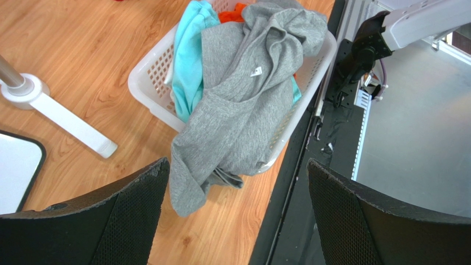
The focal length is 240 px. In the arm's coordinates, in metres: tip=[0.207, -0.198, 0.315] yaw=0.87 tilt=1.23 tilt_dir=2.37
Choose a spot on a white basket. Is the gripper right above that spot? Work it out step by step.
White basket: pixel (156, 65)
Going straight down, the gripper lands at: (205, 201)
Error right in the image: about -0.101 m
Error up in the image: about 0.209 m
Image right, in the arm's axes = (cos(yaw), sin(yaw)) = (cos(0.87), sin(0.87)) = (0.645, 0.764)
Image up, in the arm's axes = (-sin(yaw), cos(yaw)) = (-0.764, 0.645)
Move = error right * image right + error up * image up = -0.101 * (0.645, 0.764) + 0.209 * (-0.764, 0.645) = (-0.225, 0.058) m
Target = tip + move = (0.207, -0.198) + (-0.225, 0.058) = (-0.018, -0.140) m
Length of the move = sqrt((-0.225)^2 + 0.058^2) = 0.232 m
Lined up (within 0.02 m)? 0.232 >= 0.02, so no
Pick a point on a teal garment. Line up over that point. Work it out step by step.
Teal garment: pixel (200, 18)
Going straight down, the gripper lands at: (205, 201)
Error right in the image: about -0.034 m
Error up in the image: about 0.287 m
Image right, in the arm's axes = (cos(yaw), sin(yaw)) = (cos(0.87), sin(0.87)) = (0.645, 0.764)
Image up, in the arm's axes = (-sin(yaw), cos(yaw)) = (-0.764, 0.645)
Move = error right * image right + error up * image up = -0.034 * (0.645, 0.764) + 0.287 * (-0.764, 0.645) = (-0.241, 0.159) m
Target = tip + move = (0.207, -0.198) + (-0.241, 0.159) = (-0.034, -0.039) m
Length of the move = sqrt((-0.241)^2 + 0.159^2) = 0.289 m
Lined up already (within 0.02 m)? 0.289 >= 0.02, so no
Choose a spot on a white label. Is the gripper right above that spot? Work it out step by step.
White label: pixel (255, 73)
Going straight down, the gripper lands at: (205, 201)
Error right in the image: about 0.055 m
Error up in the image: about 0.176 m
Image right, in the arm's axes = (cos(yaw), sin(yaw)) = (cos(0.87), sin(0.87)) = (0.645, 0.764)
Image up, in the arm's axes = (-sin(yaw), cos(yaw)) = (-0.764, 0.645)
Move = error right * image right + error up * image up = 0.055 * (0.645, 0.764) + 0.176 * (-0.764, 0.645) = (-0.099, 0.156) m
Target = tip + move = (0.207, -0.198) + (-0.099, 0.156) = (0.108, -0.042) m
Length of the move = sqrt((-0.099)^2 + 0.156^2) = 0.185 m
Lined up (within 0.02 m)? 0.185 >= 0.02, so no
